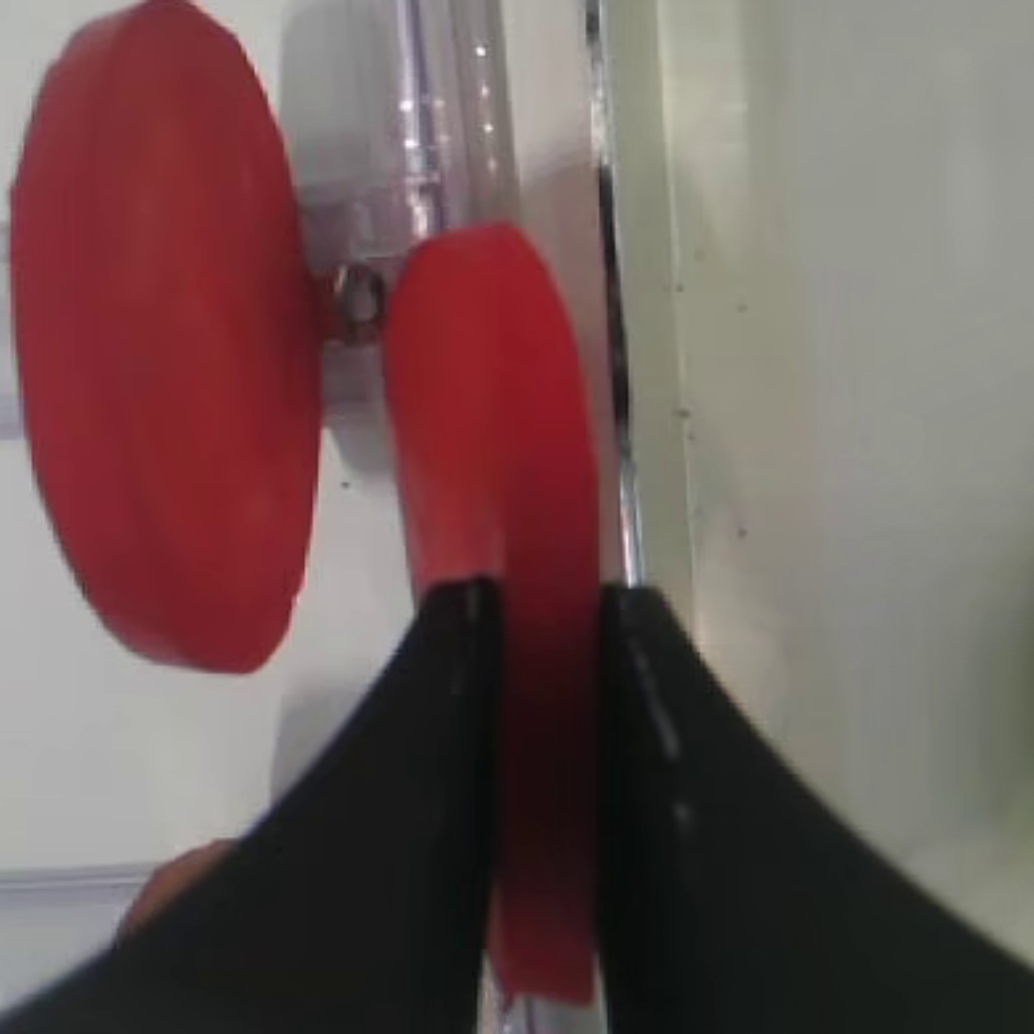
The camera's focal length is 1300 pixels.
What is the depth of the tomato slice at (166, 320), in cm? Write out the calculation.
Actual span ~ 7.1 cm
Endpoints: (141, 5), (194, 665)
Span in pixels = sqrt((194 - 141)**2 + (665 - 5)**2) = 662 px
Depth = focal length * actual span / span in pixels = 1300 * 7.1 / 662 = 13.9 cm
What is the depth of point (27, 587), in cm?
21.8
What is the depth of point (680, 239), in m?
0.20
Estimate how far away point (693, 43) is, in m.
0.19
